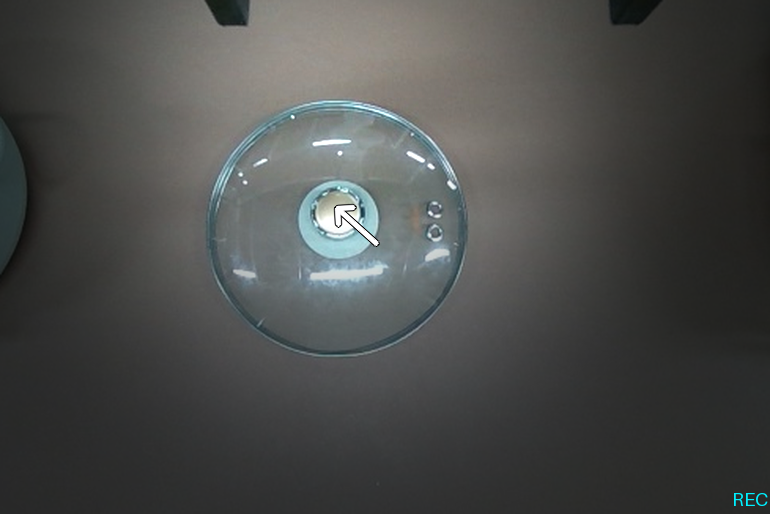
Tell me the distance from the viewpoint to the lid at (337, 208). 53.5 centimeters, roughly.
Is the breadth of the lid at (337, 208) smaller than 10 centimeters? No
